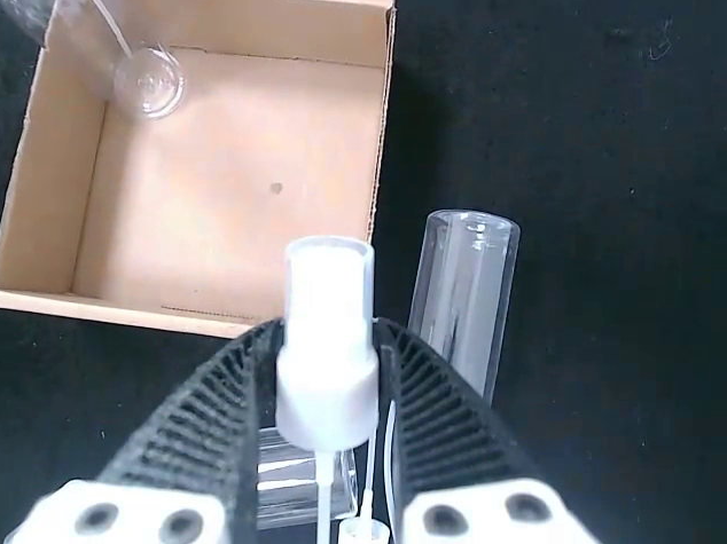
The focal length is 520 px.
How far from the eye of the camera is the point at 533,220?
259mm

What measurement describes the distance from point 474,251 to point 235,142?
135 millimetres

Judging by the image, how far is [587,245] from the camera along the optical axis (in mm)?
256

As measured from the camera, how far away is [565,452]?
0.246 metres

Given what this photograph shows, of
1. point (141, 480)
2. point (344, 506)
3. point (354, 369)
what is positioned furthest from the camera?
point (344, 506)

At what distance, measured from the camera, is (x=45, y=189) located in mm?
241

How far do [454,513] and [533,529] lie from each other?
0.037 ft

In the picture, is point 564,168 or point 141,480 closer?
point 141,480

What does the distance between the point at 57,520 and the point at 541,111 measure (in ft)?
0.858

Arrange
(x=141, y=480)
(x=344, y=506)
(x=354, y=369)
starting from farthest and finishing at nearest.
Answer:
(x=344, y=506) > (x=354, y=369) > (x=141, y=480)

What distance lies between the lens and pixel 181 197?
0.885 feet

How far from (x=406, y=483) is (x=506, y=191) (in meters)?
0.202

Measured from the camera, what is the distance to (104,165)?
0.273m

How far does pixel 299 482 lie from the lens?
248 mm

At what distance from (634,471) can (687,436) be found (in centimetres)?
2.9

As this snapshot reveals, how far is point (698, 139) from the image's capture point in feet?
0.850

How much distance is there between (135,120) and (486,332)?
212mm

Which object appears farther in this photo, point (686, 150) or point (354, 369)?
point (686, 150)

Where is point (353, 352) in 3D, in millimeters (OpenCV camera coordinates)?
(-2, 18, 118)

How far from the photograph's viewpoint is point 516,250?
257 mm

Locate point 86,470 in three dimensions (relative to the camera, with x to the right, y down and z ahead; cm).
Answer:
(-13.5, 9.7, 25.4)

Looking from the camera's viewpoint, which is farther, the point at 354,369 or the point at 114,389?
the point at 114,389

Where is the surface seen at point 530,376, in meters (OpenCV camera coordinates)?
(0.079, 0.050, 0.250)
